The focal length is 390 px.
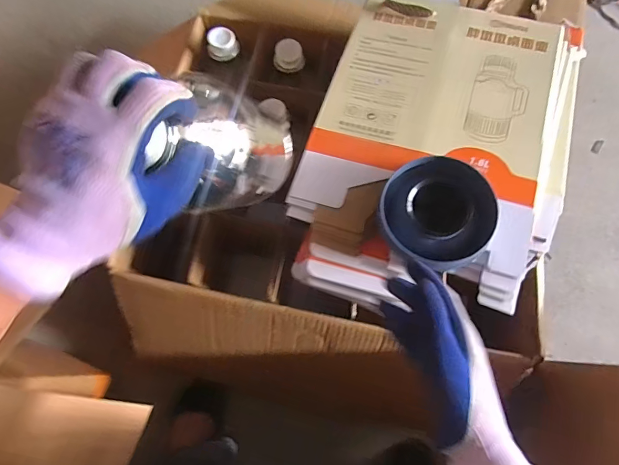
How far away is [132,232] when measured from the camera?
246 mm

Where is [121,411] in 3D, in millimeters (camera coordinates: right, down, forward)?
(-276, 261, 579)

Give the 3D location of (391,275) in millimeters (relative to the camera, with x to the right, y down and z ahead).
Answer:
(80, 42, 385)

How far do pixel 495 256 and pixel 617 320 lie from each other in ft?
1.717

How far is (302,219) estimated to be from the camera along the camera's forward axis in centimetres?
51.7

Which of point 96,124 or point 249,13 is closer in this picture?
point 96,124

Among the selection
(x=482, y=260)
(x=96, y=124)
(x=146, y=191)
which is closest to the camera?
(x=96, y=124)

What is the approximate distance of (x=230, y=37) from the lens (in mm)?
665

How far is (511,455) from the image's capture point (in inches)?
10.15

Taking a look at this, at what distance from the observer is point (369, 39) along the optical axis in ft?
1.875

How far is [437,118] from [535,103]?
0.130 metres

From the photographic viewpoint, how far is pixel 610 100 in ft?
3.041

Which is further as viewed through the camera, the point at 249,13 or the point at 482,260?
the point at 249,13

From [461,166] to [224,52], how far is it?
0.448 metres

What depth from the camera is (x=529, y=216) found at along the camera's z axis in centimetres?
46.9

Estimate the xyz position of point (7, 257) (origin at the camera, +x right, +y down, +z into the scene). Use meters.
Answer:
(-0.168, 0.014, 0.220)

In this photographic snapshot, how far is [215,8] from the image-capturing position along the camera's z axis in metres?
0.734

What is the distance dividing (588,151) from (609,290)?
326mm

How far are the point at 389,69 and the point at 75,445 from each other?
0.668 meters

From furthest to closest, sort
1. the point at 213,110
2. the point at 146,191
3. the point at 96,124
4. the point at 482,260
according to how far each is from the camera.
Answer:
the point at 482,260, the point at 213,110, the point at 146,191, the point at 96,124

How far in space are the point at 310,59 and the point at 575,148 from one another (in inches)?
25.95

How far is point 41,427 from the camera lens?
49.3 cm

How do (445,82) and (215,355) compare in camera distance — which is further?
(215,355)
